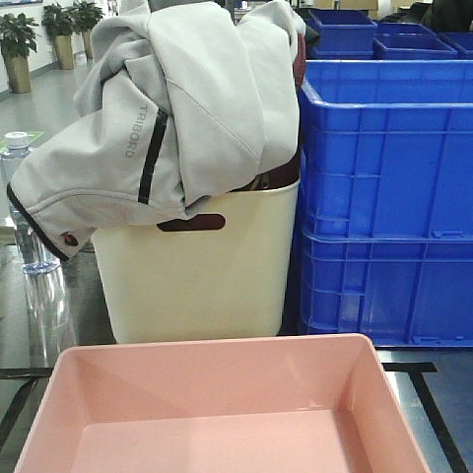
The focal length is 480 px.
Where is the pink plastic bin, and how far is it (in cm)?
(336, 392), 54.5 cm
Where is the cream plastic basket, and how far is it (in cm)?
(234, 280), 58.6 cm
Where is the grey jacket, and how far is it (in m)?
(180, 105), 0.411 m
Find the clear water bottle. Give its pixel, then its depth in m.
(17, 149), 0.742 m
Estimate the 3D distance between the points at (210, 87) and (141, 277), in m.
0.25
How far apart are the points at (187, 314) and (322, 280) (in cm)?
17.5
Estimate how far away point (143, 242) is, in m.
0.55
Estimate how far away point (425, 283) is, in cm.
61.2
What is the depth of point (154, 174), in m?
0.43
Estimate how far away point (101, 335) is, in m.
0.68
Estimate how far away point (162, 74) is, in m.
0.42
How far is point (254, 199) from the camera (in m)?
0.54
